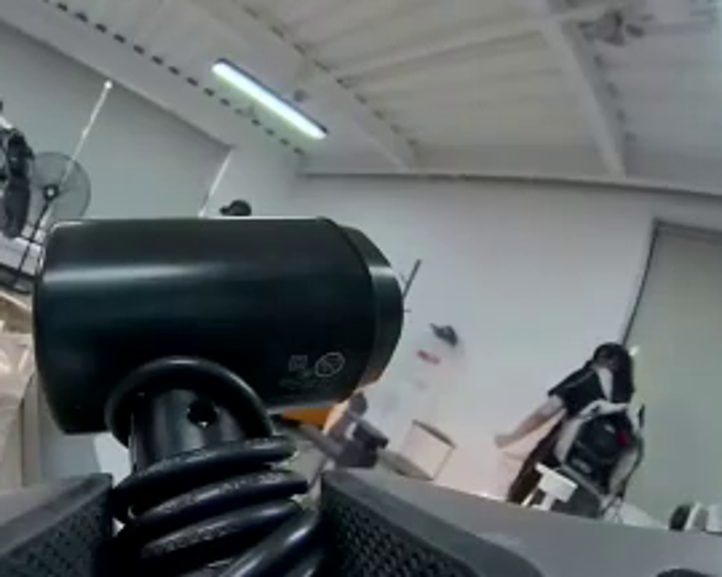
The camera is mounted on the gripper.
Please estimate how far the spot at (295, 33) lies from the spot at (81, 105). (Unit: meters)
about 2.6 meters

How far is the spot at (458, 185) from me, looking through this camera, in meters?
about 4.0 meters

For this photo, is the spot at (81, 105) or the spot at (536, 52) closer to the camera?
the spot at (536, 52)

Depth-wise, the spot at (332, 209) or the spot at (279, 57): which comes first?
the spot at (279, 57)

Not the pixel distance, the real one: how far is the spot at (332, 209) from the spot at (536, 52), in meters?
about 2.9 meters

